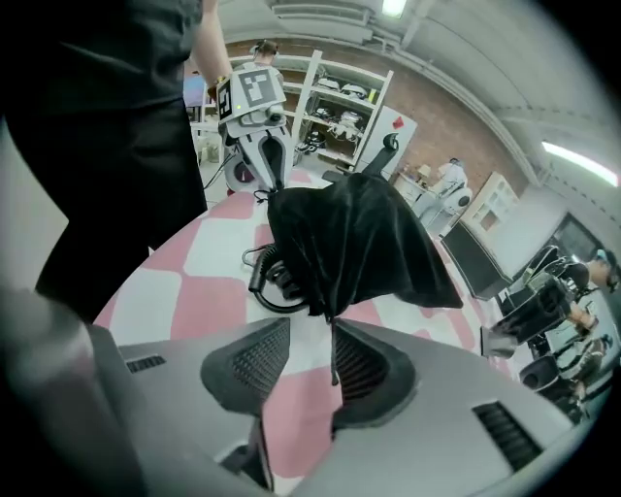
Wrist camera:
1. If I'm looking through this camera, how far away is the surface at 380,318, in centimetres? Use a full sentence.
The distance from the camera to the surface at 380,318 is 14.5 cm.
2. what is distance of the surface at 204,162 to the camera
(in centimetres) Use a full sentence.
In camera coordinates, the surface at 204,162 has a depth of 204.1 cm.
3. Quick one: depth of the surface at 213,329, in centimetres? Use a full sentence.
The surface at 213,329 sits 9.6 cm from the camera.
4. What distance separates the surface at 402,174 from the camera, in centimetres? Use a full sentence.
The range from the camera to the surface at 402,174 is 222.1 cm.
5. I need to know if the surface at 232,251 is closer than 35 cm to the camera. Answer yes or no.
Yes
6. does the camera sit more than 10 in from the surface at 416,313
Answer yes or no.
No
